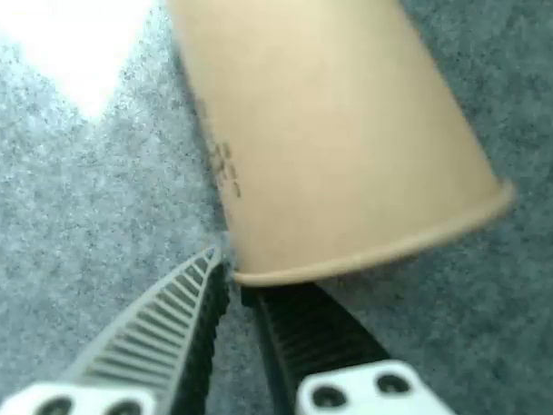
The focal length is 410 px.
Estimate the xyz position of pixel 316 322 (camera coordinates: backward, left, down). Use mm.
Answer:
(-98, -9, 27)

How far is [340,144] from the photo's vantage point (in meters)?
0.086

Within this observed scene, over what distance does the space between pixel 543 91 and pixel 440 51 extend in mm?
48

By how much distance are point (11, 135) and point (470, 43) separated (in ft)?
0.602

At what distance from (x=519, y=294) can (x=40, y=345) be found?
0.201m

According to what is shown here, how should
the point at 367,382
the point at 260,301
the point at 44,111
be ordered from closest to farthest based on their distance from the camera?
the point at 367,382 → the point at 260,301 → the point at 44,111

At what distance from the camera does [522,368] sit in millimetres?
184

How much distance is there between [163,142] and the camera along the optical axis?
155 mm

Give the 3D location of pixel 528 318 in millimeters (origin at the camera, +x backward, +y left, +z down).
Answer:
(-182, -109, 48)

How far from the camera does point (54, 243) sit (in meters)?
0.161

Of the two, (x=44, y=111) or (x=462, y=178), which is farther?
(x=44, y=111)

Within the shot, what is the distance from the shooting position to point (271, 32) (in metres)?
0.090

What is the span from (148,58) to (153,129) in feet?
0.085

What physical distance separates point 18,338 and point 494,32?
0.229 meters

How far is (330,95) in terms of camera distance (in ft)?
0.285

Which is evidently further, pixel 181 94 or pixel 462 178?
pixel 181 94

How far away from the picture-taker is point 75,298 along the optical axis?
165 mm

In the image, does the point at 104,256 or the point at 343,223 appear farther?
the point at 104,256

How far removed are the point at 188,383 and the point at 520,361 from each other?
0.162m

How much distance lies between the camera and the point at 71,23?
14.8 cm

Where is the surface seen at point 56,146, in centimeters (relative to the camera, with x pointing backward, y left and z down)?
(-15.5, 8.3, -2.3)

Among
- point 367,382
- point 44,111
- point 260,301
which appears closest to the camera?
point 367,382

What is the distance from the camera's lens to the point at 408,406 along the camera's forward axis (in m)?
0.072
